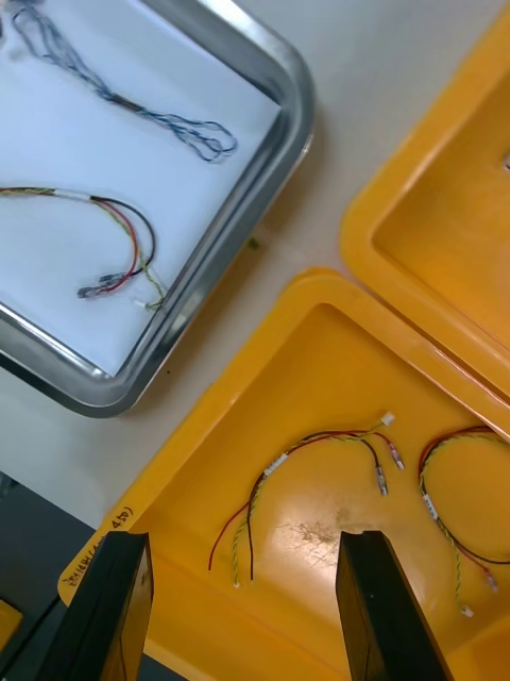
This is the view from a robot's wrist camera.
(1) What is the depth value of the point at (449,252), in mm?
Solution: 256 millimetres.
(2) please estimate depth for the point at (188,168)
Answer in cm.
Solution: 25.6 centimetres.
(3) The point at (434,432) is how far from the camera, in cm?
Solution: 29.6 centimetres.
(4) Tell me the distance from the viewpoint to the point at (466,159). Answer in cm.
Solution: 23.8 centimetres.
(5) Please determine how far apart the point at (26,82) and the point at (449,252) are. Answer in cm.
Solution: 27.7 centimetres.
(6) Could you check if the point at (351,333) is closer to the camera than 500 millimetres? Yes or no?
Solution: Yes.
